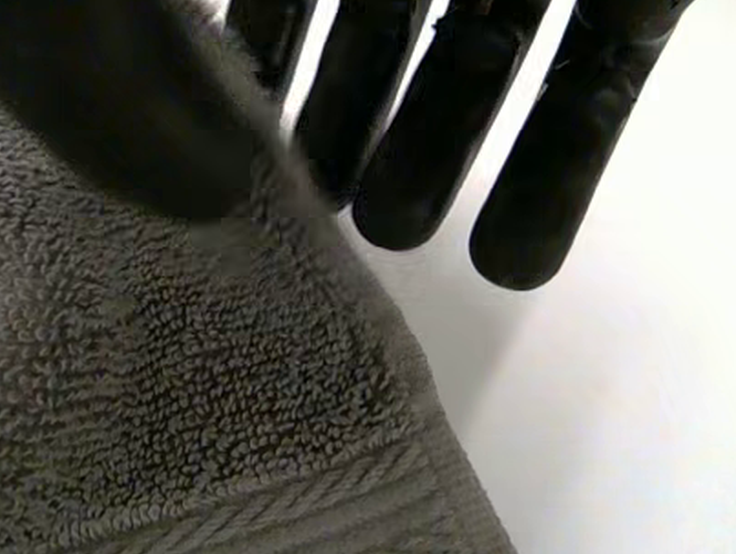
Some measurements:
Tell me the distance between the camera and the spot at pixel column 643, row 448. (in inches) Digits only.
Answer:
7.5
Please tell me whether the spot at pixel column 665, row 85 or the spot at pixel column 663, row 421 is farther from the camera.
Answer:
spot at pixel column 665, row 85
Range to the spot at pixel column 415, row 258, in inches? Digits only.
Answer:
7.9
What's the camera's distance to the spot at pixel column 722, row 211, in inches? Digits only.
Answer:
10.9
